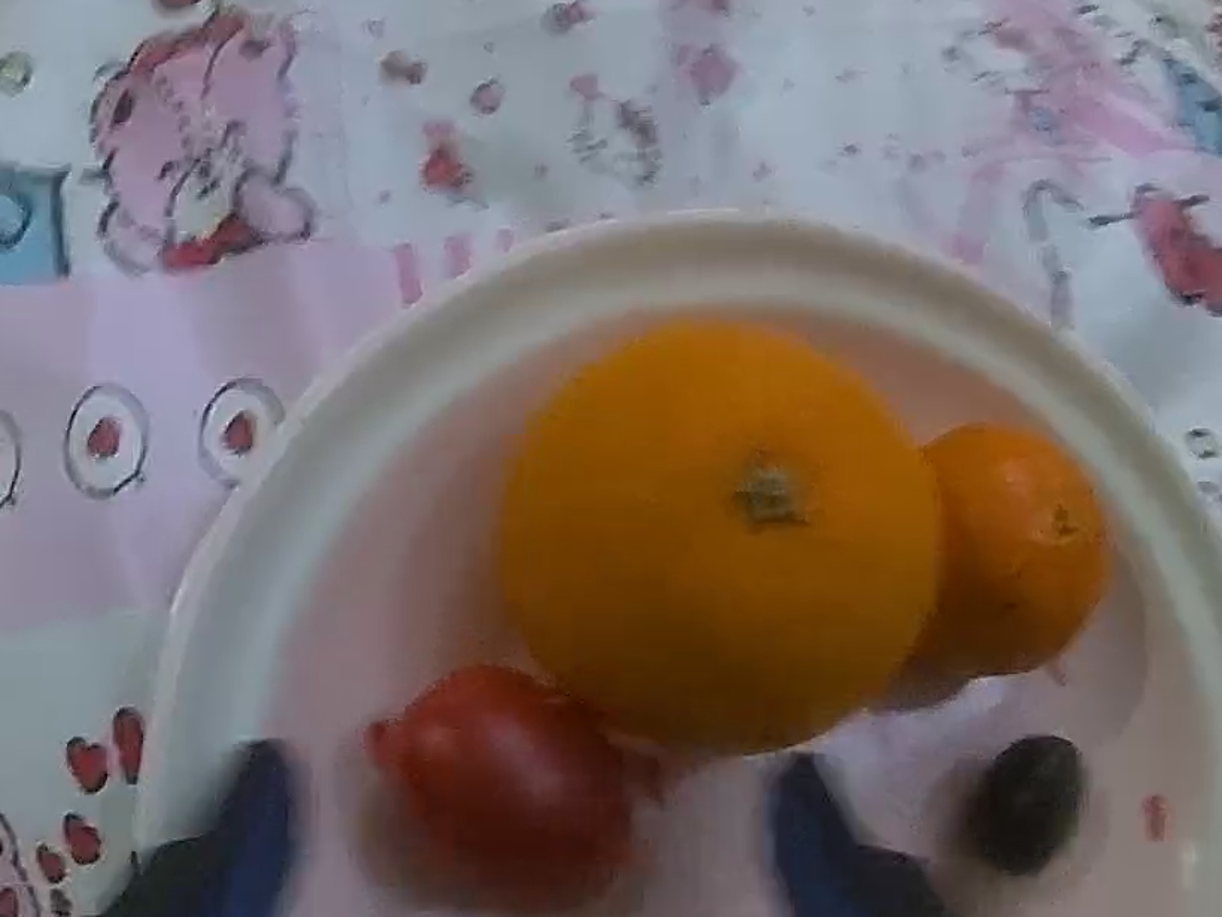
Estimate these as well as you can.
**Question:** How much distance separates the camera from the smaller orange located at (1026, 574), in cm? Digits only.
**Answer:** 12.8

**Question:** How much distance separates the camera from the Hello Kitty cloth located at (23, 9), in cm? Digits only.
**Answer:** 15.9

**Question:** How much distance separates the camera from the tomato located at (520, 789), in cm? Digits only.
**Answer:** 11.9

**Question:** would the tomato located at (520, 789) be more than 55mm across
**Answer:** no

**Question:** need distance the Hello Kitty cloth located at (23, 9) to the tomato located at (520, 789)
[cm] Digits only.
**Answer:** 19.3

